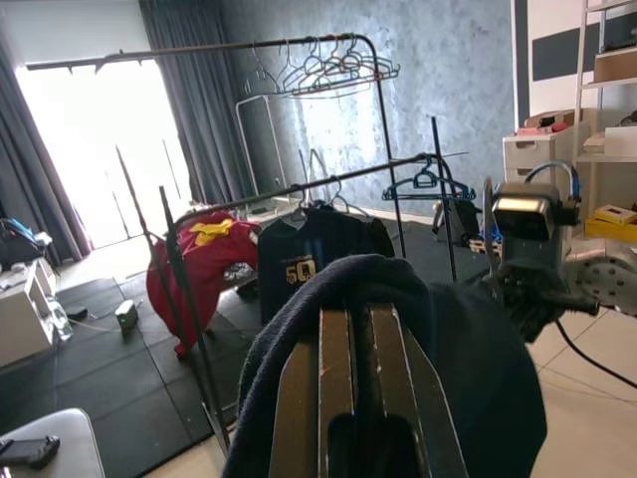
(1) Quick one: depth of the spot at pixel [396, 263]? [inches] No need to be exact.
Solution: The depth is 5 inches.
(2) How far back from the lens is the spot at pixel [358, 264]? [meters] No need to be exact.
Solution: It's 0.11 meters away.
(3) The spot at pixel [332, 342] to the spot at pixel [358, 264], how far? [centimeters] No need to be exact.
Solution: 3 centimeters or so.
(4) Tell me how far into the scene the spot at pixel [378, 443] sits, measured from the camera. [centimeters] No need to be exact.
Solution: About 7 centimeters.
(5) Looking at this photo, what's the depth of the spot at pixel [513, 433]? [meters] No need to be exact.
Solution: Depth: 0.15 meters.
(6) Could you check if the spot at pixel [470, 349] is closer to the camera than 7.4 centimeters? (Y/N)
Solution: N
